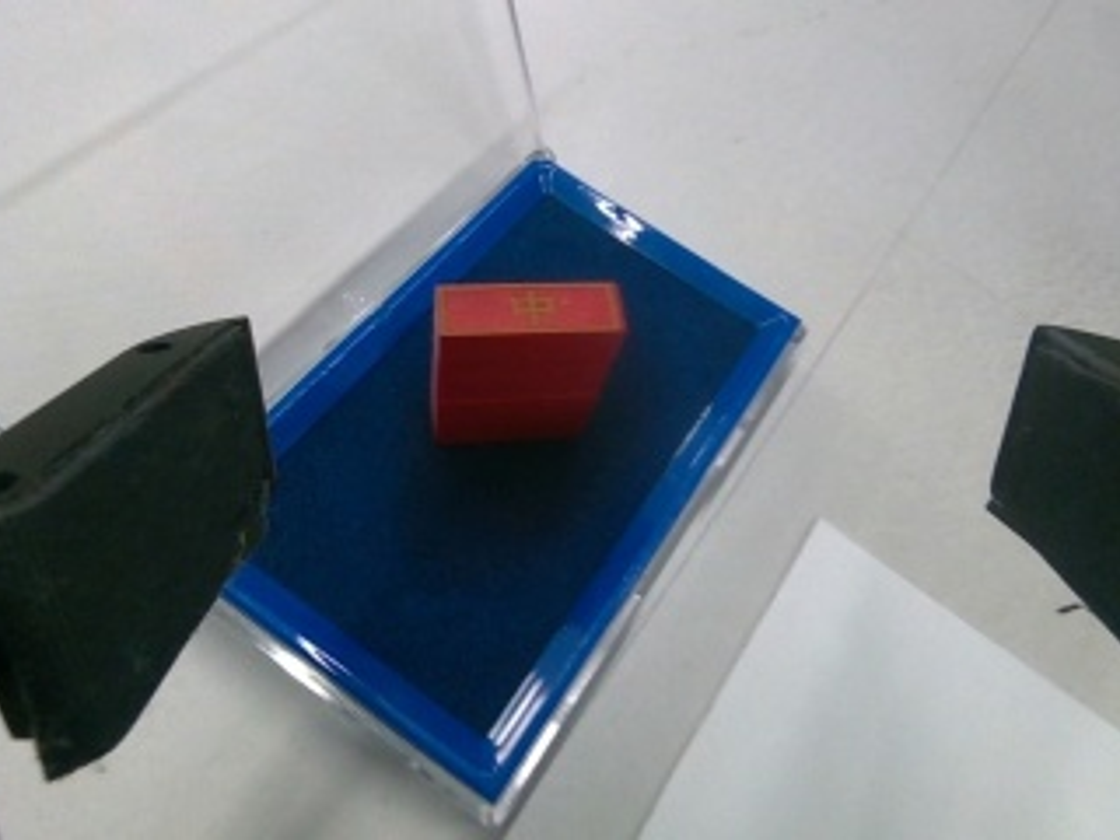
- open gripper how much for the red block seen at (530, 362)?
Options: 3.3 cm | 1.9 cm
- 3.3 cm
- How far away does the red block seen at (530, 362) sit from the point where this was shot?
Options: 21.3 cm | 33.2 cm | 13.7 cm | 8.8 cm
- 13.7 cm
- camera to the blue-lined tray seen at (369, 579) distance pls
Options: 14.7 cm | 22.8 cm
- 14.7 cm
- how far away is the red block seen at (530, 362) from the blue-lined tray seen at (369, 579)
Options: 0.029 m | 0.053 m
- 0.053 m
